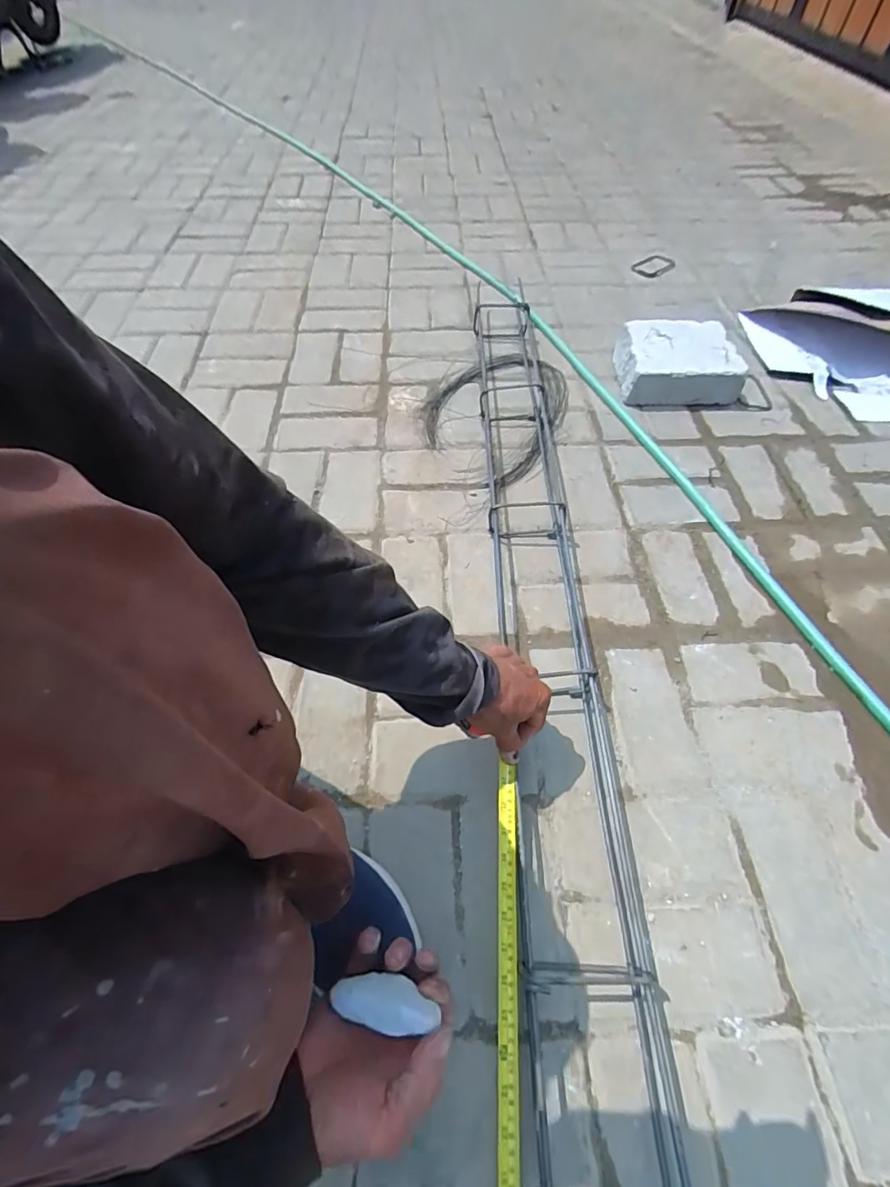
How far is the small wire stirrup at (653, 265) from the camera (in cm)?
136.7
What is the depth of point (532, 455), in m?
0.986
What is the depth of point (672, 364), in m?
0.993
